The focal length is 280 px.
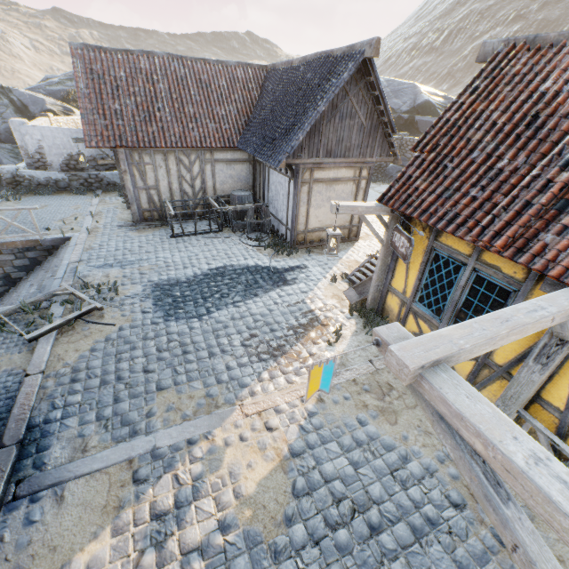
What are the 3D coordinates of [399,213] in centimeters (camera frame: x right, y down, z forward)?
(242, -148, 597)

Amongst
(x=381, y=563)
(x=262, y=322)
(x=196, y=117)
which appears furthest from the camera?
(x=196, y=117)

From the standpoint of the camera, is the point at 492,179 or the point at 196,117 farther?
the point at 196,117

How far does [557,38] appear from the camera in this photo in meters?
4.84

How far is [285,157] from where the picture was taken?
28.8ft

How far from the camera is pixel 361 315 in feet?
24.0

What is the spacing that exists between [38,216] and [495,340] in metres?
15.9

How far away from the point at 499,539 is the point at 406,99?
2800 cm

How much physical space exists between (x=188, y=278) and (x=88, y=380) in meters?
3.83

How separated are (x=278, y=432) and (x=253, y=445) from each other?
45 cm

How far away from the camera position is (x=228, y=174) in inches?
485

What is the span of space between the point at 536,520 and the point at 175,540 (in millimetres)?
4758

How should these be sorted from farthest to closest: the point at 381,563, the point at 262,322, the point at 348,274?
the point at 348,274 > the point at 262,322 > the point at 381,563

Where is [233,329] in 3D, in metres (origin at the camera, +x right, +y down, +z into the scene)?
(-1.21, 1.07, 6.75)

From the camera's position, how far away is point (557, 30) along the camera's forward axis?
196ft

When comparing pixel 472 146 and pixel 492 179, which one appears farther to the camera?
pixel 472 146

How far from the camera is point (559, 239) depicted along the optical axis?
3703 millimetres

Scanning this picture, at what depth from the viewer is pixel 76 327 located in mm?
6516

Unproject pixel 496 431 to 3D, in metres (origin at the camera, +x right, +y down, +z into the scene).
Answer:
(1.38, 0.96, 1.85)

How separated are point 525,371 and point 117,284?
30.2ft

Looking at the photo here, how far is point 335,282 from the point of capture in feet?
28.6

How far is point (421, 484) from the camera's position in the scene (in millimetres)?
4145

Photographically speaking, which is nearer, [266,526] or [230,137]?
[266,526]
